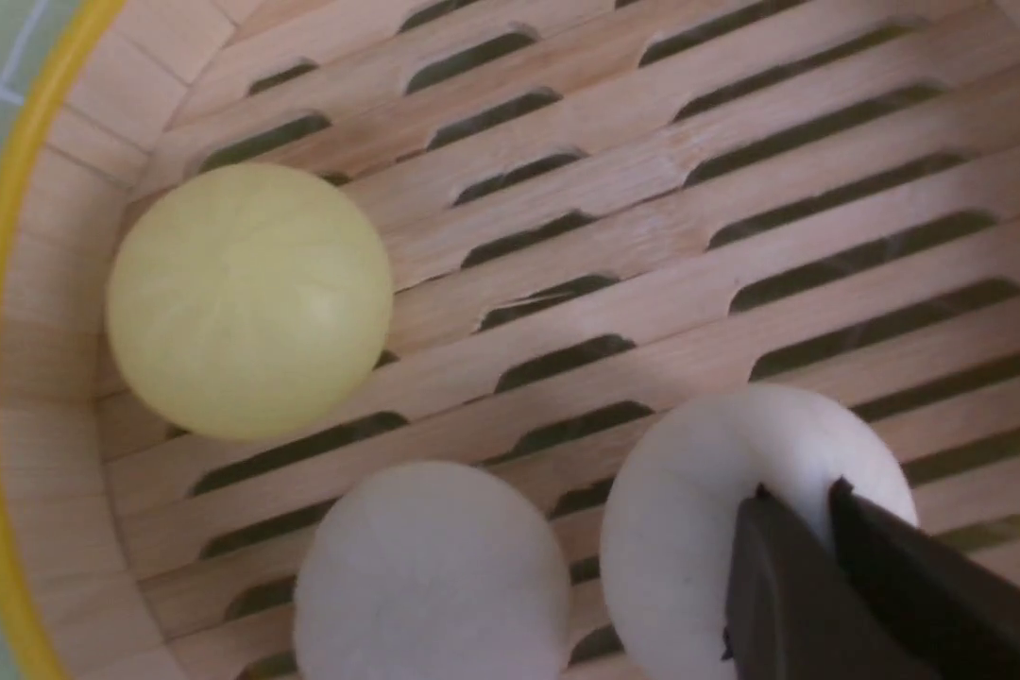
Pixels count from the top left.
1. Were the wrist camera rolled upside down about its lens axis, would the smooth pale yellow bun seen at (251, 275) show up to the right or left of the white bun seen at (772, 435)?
right
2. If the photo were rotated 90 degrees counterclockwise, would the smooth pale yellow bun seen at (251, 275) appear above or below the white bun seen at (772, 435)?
below
